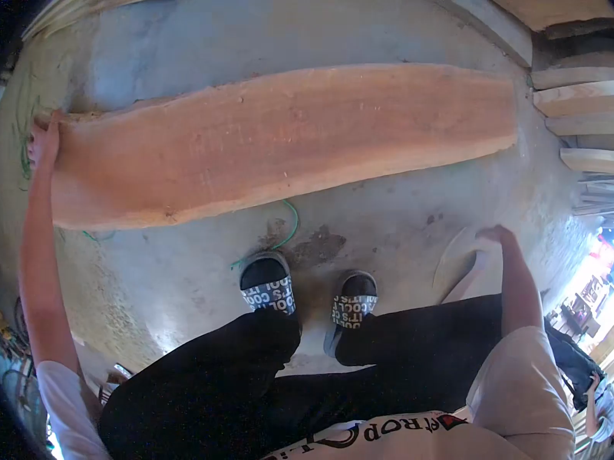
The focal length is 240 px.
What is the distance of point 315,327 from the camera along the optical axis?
65.4 centimetres

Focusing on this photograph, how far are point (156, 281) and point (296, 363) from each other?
1.687ft

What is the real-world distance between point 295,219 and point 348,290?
21.6cm

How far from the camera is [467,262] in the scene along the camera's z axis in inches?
24.33

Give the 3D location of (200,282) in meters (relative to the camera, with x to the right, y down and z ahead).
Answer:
(-0.243, 0.118, 0.487)

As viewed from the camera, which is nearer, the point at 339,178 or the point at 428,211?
the point at 339,178

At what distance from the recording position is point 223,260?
18.41 inches

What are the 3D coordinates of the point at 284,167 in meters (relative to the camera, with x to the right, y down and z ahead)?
(-0.032, -0.088, 0.326)

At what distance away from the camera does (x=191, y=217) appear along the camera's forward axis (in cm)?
33.8

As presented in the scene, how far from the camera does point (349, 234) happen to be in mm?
483

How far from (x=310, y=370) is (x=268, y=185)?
2.246 feet

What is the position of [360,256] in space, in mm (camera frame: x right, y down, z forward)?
(120, 60, 514)

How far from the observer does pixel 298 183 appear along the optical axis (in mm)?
340

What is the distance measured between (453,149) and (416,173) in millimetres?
93

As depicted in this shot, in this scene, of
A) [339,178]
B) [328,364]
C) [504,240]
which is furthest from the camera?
[328,364]

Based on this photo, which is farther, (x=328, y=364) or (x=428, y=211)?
(x=328, y=364)

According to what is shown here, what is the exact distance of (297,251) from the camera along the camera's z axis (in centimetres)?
48.5

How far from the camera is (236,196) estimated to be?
335 mm

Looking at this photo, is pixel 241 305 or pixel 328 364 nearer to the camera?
pixel 241 305

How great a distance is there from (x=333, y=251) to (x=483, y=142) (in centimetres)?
38.8

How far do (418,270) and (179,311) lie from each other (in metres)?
0.640

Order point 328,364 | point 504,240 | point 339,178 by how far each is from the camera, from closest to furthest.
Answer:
point 339,178
point 504,240
point 328,364

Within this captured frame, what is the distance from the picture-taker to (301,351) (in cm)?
69.8
